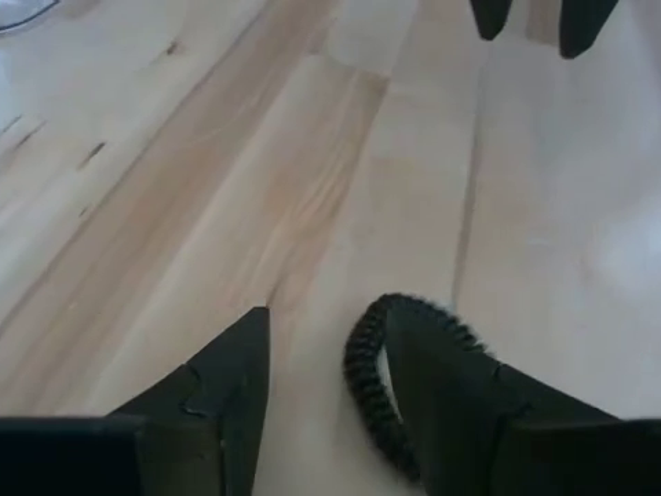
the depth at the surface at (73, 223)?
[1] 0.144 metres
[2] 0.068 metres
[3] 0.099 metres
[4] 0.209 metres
[1]
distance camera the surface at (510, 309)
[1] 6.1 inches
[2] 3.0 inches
[1]
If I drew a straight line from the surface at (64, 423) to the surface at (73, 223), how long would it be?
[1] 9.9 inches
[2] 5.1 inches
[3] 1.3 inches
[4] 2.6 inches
[2]
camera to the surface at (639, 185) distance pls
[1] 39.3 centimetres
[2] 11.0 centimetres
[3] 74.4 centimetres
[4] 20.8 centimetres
[4]
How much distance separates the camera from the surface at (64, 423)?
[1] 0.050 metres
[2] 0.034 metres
[2]
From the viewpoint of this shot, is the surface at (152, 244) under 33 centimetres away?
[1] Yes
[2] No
[1]
